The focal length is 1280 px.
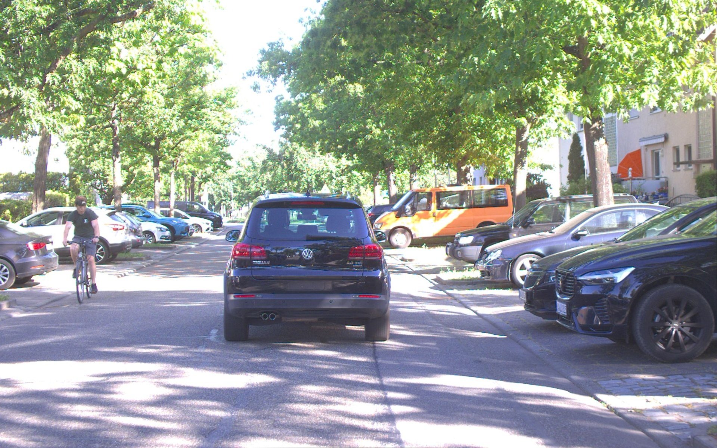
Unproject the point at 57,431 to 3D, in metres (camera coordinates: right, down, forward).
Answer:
(-2.04, 1.44, 8.73)

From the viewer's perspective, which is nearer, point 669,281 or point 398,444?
point 398,444

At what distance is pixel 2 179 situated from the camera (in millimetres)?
56848

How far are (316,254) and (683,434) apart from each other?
533 centimetres

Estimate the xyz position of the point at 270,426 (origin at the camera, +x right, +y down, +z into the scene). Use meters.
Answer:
(-0.60, 1.43, 8.92)

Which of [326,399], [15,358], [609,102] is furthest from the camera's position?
[609,102]

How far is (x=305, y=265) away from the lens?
13140 mm

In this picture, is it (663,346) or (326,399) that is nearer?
(326,399)

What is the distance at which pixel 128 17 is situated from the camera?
3261 centimetres

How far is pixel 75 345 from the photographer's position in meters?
14.4

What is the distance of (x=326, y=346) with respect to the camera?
45.4ft

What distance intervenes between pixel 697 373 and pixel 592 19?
1177 cm

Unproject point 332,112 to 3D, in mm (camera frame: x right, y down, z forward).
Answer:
(-1299, -5812, 70347)

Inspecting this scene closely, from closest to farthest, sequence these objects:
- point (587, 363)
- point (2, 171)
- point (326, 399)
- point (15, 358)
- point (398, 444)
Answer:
1. point (398, 444)
2. point (326, 399)
3. point (587, 363)
4. point (15, 358)
5. point (2, 171)

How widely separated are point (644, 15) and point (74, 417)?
1551 cm

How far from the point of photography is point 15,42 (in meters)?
28.9

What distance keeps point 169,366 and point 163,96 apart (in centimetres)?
3262

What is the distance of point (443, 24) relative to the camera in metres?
32.6

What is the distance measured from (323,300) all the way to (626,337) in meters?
3.12

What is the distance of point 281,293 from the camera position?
43.0 feet

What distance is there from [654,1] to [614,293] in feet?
36.6

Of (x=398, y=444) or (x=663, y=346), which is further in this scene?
(x=663, y=346)

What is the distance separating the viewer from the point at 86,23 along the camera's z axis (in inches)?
1081
